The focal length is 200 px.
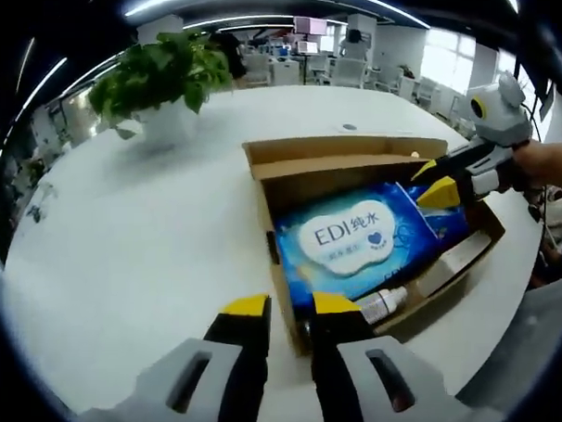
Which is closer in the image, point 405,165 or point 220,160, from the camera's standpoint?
point 405,165

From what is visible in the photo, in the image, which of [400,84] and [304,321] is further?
[400,84]

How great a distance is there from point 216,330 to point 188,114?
48.7cm

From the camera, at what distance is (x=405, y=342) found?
143 millimetres

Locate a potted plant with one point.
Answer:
[161, 80]

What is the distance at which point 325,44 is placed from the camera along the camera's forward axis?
3.75 metres

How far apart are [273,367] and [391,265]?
0.510 feet

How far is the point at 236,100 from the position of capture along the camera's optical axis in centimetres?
68.0

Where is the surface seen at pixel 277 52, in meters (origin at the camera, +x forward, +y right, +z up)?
(4.085, -0.148, 4.341)

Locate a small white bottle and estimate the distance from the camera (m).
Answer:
(382, 303), 0.152 m

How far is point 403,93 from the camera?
9.575ft

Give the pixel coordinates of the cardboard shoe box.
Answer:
(358, 161)

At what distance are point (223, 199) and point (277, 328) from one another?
202mm

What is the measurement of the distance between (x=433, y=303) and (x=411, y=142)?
11.31 inches

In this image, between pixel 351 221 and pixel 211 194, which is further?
pixel 211 194

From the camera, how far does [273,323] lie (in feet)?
0.57

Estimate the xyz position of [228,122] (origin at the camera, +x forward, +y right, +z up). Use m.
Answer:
(0.510, -0.153, 0.252)

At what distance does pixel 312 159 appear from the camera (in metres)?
0.32

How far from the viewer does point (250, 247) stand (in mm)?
237

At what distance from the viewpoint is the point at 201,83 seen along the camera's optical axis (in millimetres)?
328

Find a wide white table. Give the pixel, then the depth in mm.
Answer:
(125, 255), 221 mm
